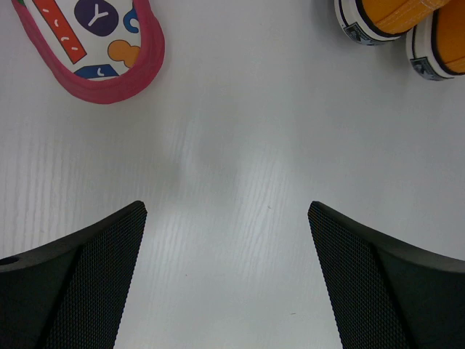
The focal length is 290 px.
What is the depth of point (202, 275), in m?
0.266
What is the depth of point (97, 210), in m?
0.235
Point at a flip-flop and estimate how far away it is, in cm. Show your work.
Location: (104, 56)
Edge pixels: (38, 51), (163, 51)
Apparent size = 163 - 38 = 125 px
True size ≈ 8.5 cm
Depth = focal length × true size / apparent size = 290 × 8.5 / 125 = 19.7 cm
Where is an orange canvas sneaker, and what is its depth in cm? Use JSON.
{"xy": [372, 22], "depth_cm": 21.2}
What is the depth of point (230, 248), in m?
0.270
